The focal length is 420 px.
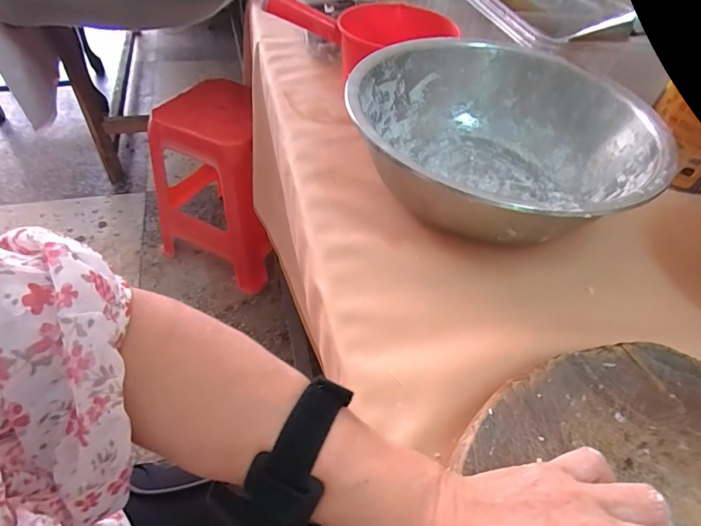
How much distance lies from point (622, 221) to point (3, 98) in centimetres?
217.7

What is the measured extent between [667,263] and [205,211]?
1.357 m

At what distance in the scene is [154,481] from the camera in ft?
1.238

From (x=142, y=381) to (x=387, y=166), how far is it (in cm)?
30.3

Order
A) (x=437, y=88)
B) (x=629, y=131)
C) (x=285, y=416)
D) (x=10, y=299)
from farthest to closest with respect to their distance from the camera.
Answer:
(x=437, y=88) > (x=629, y=131) > (x=285, y=416) > (x=10, y=299)

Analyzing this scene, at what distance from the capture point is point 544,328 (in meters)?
0.387

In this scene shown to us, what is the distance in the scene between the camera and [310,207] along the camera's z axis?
18.82 inches

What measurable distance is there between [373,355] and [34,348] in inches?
9.52

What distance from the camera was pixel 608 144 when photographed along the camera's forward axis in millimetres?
502

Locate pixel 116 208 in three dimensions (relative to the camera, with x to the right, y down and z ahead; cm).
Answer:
(-81.0, -19.0, 144.1)

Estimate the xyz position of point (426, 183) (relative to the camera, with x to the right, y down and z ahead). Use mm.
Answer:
(70, -74, 385)

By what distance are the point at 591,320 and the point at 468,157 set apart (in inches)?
10.53

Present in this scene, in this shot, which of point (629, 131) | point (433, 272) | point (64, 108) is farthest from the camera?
point (64, 108)

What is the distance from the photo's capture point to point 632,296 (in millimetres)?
424

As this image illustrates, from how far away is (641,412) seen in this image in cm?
30.0

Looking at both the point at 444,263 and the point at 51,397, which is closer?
the point at 51,397

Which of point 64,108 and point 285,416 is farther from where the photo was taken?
point 64,108

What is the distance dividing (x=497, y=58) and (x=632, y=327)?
0.384 m

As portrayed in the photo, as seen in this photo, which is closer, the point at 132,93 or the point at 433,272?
the point at 433,272

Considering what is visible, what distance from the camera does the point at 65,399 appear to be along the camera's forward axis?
18.5 cm

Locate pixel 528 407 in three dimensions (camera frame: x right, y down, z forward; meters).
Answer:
(0.126, 0.103, 0.296)

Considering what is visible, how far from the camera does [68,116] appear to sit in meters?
1.759

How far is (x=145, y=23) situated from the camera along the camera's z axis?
915 millimetres
